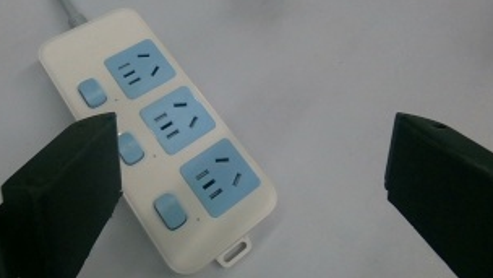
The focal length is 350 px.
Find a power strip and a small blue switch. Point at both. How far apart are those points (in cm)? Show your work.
Power strip: at (200, 189), depth ≈ 19.2 cm
Small blue switch: at (167, 207), depth ≈ 18.4 cm
Gap across the image ≈ 1.8 cm
Depth gap = 19.2 − 18.4 = 0.8 cm
Distance = √(gap across the image² + depth gap²) = √(1.8² + 0.8²) = 2.0 cm
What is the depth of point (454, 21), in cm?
31.4
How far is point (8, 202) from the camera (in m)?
0.065
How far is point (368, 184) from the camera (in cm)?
23.7
